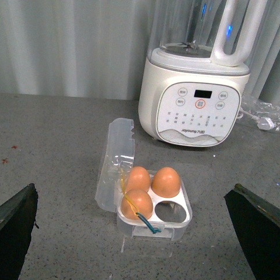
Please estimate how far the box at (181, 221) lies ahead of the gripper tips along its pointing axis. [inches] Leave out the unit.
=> 5.2
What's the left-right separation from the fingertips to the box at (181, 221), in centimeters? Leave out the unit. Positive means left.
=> -8.3
